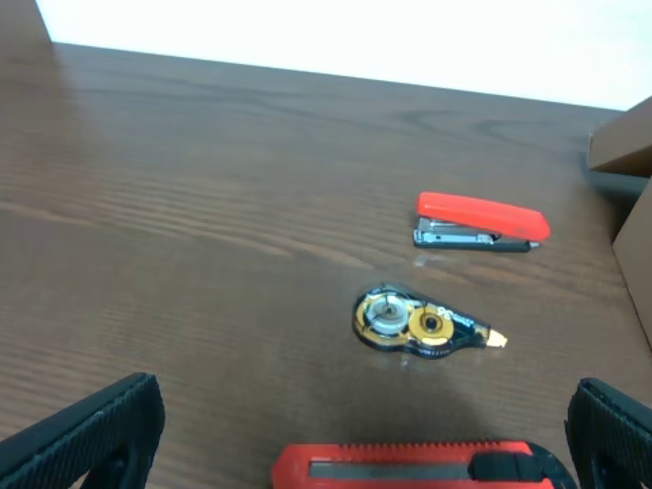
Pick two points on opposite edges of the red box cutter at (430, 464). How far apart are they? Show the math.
True size ≈ 14.4 cm
Endpoints: (275, 464), (563, 464)
Apparent size = 563 - 275 = 288 px
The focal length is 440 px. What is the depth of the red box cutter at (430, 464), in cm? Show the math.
Distance from the camera = focal length * true size / apparent size = 440 * 14.4 / 288 = 22.0 cm
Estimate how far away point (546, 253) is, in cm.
35.1
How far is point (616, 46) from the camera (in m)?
0.518
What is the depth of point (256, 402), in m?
0.246
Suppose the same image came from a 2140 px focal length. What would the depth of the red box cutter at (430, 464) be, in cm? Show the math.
Distance from the camera = focal length * true size / apparent size = 2140 * 14.4 / 288 = 107.0 cm
